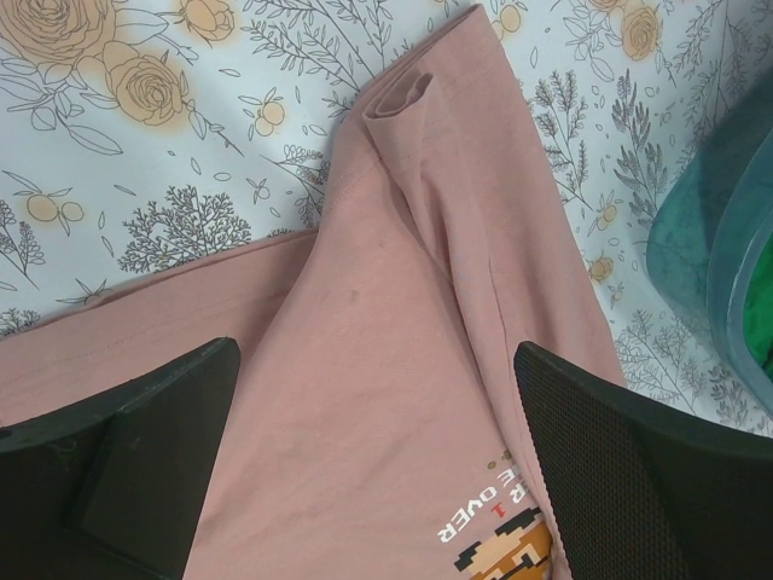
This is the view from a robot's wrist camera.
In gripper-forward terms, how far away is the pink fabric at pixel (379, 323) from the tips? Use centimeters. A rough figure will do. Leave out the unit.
8
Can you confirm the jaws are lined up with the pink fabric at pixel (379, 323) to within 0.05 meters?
no
